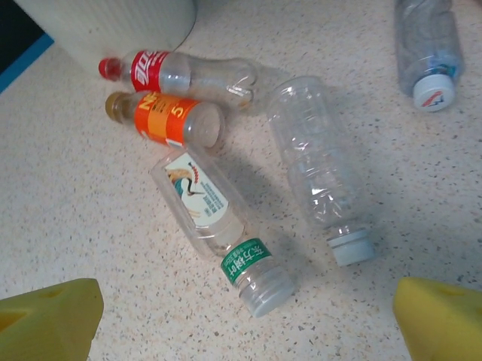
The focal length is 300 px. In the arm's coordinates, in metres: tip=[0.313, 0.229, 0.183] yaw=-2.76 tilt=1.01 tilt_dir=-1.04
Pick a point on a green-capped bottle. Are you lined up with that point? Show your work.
Green-capped bottle: at (215, 218)
Where the gripper would land if lowered straight down: (293, 332)
Error right in the image ≈ -0.049 m
Error up in the image ≈ 0.078 m
Image right, in the arm's axes = (cos(yaw), sin(yaw)) = (cos(-2.76), sin(-2.76)) = (-0.928, -0.372)
Image up, in the arm's axes = (-sin(yaw), cos(yaw)) = (0.372, -0.928)
Move = error right · image right + error up · image up = -0.049 · (-0.928, -0.372) + 0.078 · (0.372, -0.928) = (0.074, -0.054) m
Goal = tip + move = (0.313, 0.229) + (0.074, -0.054) = (0.387, 0.175) m
Distance to move = √(0.074² + (-0.054)²) = 0.092 m
Lined up (within 0.02 m)? 0.092 ≥ 0.02, so no
